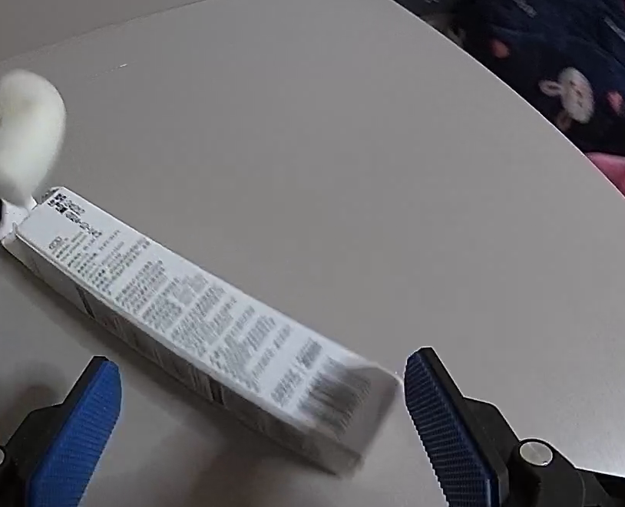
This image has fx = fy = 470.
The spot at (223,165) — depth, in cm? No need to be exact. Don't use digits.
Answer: Twenty-one centimetres
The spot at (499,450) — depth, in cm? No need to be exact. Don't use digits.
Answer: Eight centimetres
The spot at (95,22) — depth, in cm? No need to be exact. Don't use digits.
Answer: Twenty-eight centimetres
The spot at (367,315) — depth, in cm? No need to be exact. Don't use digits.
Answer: Seventeen centimetres
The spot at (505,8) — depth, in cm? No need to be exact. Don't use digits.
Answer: Thirty-seven centimetres
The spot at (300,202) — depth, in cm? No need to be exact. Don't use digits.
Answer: Twenty centimetres
